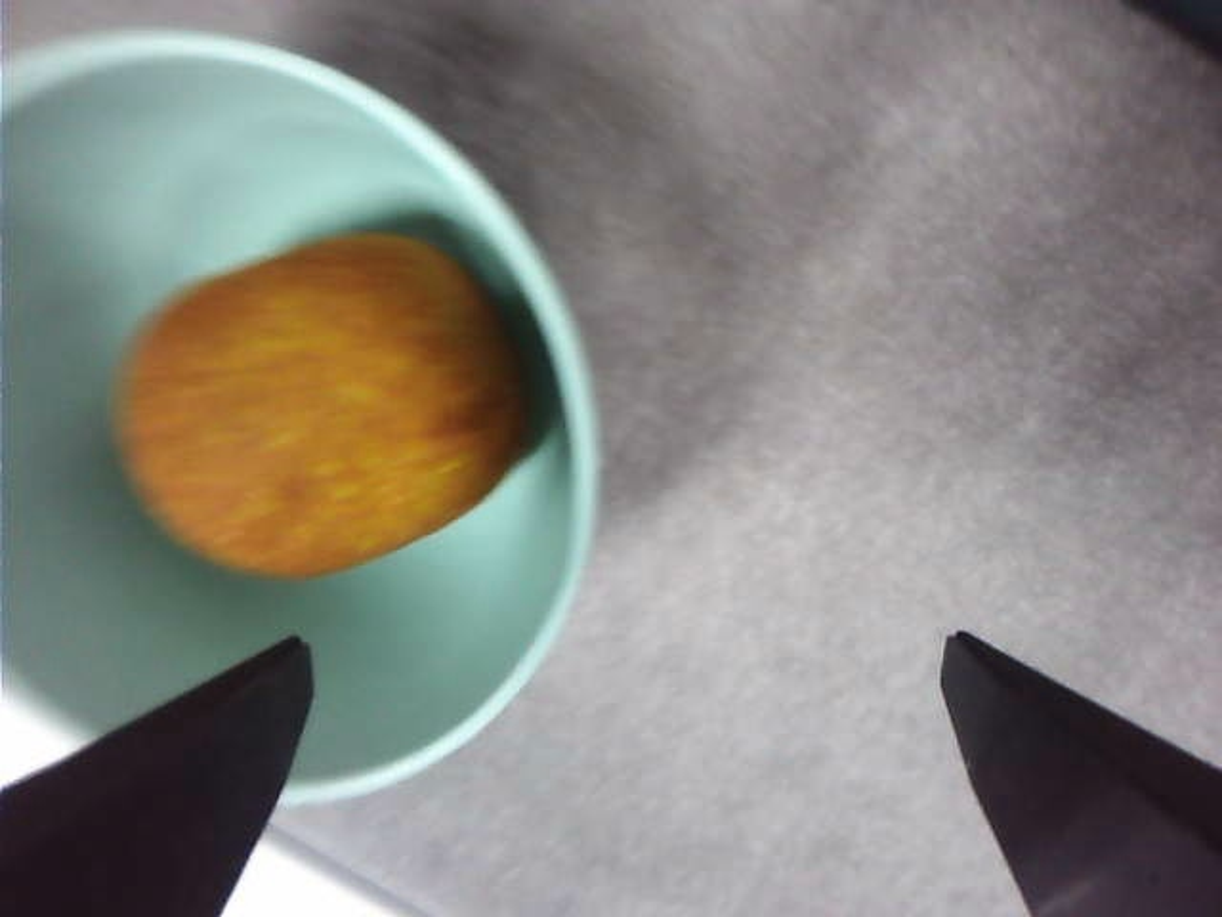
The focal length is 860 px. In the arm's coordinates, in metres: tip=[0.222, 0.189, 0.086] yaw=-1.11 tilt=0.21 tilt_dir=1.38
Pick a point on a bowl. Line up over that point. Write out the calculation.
Bowl: at (172, 157)
Spot straight below the gripper: (677, 528)
Offset right in the picture ≈ -0.083 m
Offset up in the picture ≈ 0.070 m
Picture right, in the arm's axes = (cos(yaw), sin(yaw)) = (cos(-1.11), sin(-1.11)) = (0.445, -0.896)
Picture up, in the arm's axes = (-sin(yaw), cos(yaw)) = (0.896, 0.445)
Move = offset right × picture right + offset up × picture up = -0.083 × (0.445, -0.896) + 0.070 × (0.896, 0.445) = (0.026, 0.106) m
Goal = tip + move = (0.222, 0.189) + (0.026, 0.106) = (0.248, 0.295) m
Length of the move = √(0.026² + 0.106²) = 0.109 m
Already lined up (within 0.02 m)? 0.109 ≥ 0.02, so no
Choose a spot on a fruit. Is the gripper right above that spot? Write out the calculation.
Fruit: at (325, 400)
Spot straight below the gripper: (677, 528)
Offset right in the picture ≈ -0.051 m
Offset up in the picture ≈ 0.034 m
Picture right, in the arm's axes = (cos(yaw), sin(yaw)) = (cos(-1.11), sin(-1.11)) = (0.445, -0.896)
Picture up, in the arm's axes = (-sin(yaw), cos(yaw)) = (0.896, 0.445)
Move = offset right × picture right + offset up × picture up = -0.051 × (0.445, -0.896) + 0.034 × (0.896, 0.445) = (0.008, 0.061) m
Goal = tip + move = (0.222, 0.189) + (0.008, 0.061) = (0.230, 0.250) m
Length of the move = √(0.008² + 0.061²) = 0.062 m
Lined up (within 0.02 m)? 0.062 ≥ 0.02, so no
